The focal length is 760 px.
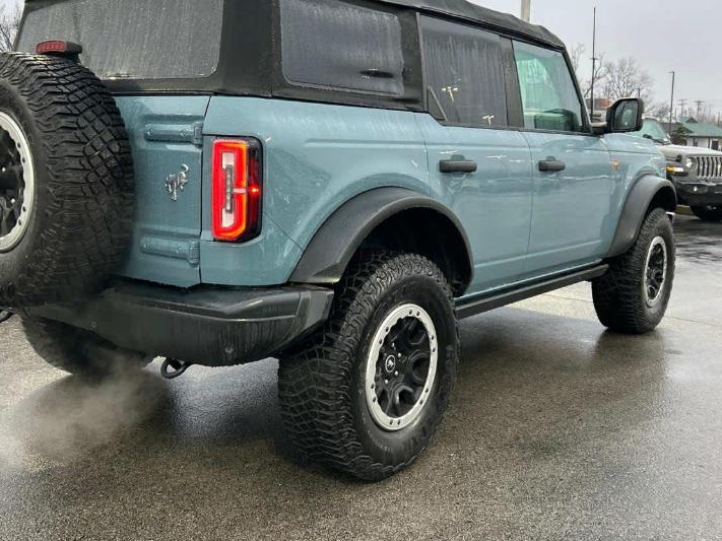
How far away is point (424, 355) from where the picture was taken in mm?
3329

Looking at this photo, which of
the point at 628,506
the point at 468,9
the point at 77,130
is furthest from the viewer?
the point at 468,9

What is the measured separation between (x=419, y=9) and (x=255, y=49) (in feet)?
3.81

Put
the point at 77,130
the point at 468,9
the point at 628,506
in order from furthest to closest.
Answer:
the point at 468,9 > the point at 628,506 > the point at 77,130

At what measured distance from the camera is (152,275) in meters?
2.80

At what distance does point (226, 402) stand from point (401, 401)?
115cm

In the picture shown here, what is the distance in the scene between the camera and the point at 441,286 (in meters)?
3.32

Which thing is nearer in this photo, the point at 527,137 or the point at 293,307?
the point at 293,307

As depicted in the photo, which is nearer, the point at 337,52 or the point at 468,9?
the point at 337,52

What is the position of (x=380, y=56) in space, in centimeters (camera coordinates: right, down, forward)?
(9, -96, 336)

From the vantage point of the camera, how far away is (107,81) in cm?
301

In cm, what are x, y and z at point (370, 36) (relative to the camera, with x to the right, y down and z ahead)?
(4, -104, 331)

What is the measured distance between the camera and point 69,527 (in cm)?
269

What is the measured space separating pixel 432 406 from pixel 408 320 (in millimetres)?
423

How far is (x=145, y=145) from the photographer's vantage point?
2.74 metres

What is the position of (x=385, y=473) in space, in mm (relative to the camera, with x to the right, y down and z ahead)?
(96, 822, 3138)

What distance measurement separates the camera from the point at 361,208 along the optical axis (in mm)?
2951

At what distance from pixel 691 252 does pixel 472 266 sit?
26.4 feet

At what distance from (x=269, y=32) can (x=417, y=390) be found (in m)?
1.62

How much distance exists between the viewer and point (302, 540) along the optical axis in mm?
2678

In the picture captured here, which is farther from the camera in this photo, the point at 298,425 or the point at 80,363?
the point at 80,363

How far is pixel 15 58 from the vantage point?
270 centimetres

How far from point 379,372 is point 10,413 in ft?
6.27
